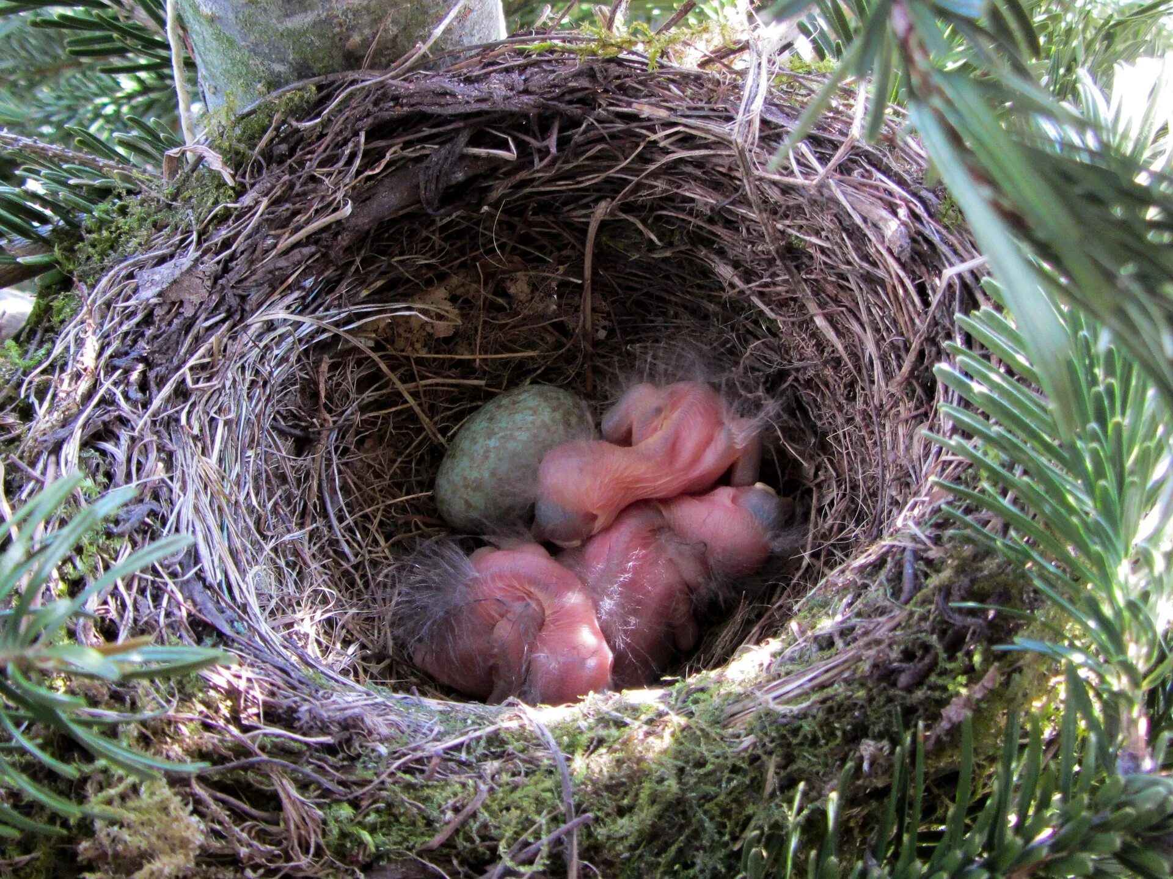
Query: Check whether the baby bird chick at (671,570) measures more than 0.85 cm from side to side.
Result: Yes
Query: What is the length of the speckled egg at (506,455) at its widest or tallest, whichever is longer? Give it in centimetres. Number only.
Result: 2.9
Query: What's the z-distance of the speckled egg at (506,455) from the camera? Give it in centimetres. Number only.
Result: 20.6
